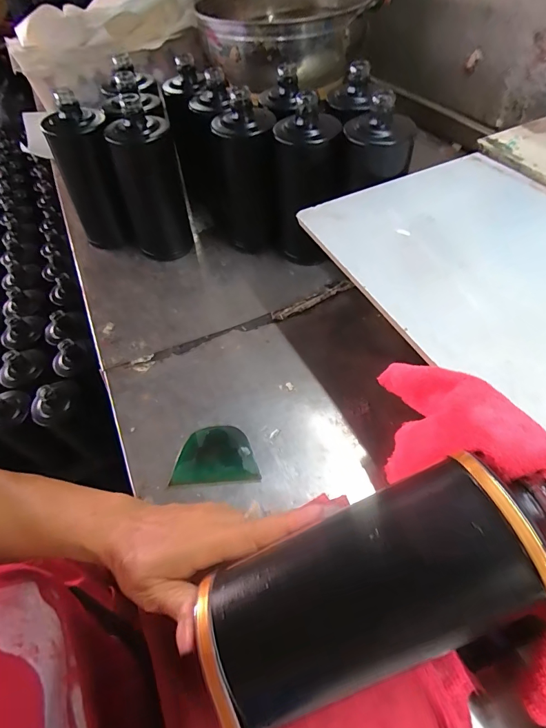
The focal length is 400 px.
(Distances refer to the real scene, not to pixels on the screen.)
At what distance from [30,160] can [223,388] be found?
112.9cm

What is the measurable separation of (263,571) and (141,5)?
919 mm

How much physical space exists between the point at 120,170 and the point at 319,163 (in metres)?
0.310

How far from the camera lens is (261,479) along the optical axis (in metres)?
0.364

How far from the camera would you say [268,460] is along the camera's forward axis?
377 millimetres

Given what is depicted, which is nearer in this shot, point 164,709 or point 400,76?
point 164,709

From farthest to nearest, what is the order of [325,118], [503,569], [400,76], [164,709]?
[400,76], [325,118], [164,709], [503,569]

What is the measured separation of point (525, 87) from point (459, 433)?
682mm

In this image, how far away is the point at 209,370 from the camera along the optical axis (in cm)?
45.0

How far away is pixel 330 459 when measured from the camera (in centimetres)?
37.4

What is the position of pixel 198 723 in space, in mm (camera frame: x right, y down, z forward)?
(-42, 203, 224)

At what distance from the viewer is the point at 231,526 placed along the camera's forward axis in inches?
9.55

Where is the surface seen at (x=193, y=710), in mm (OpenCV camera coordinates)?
(-46, 199, 228)

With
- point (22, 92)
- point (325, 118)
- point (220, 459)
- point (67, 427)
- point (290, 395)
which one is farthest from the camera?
point (22, 92)

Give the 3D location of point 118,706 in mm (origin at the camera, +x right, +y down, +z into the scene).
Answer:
(-127, 283, 327)

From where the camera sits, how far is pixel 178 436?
1.288ft

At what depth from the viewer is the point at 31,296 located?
0.780 m

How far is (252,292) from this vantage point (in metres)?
0.527

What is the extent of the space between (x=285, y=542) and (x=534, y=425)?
0.153 meters

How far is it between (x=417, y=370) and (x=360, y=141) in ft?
0.961

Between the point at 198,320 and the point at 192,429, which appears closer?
the point at 192,429

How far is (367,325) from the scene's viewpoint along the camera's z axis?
48.7 centimetres

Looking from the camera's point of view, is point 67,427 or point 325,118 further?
point 67,427
